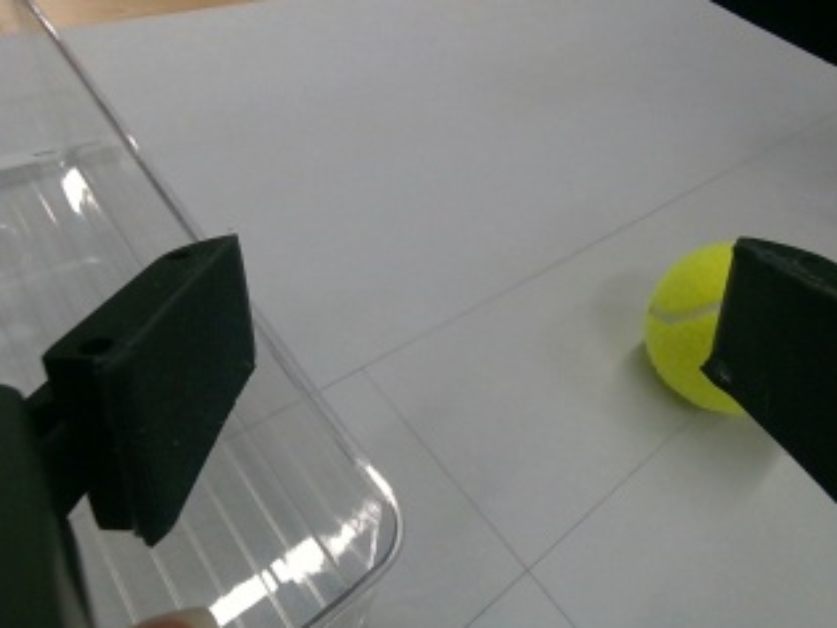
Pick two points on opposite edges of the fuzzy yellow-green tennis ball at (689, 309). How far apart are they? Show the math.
True span ≈ 5.7 cm
Edges: (686, 254), (695, 405)
Apparent span = √((695 − 686)² + (405 − 254)²) = 151 px
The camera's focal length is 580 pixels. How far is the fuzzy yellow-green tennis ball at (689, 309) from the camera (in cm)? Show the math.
Distance from the camera = focal length × true span / apparent span = 580 × 5.7 / 151 = 21.9 cm
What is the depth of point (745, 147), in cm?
39.4
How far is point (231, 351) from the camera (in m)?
0.093
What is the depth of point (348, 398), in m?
0.209
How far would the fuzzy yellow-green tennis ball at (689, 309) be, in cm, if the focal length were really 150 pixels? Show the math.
Distance from the camera = focal length × true span / apparent span = 150 × 5.7 / 151 = 5.7 cm
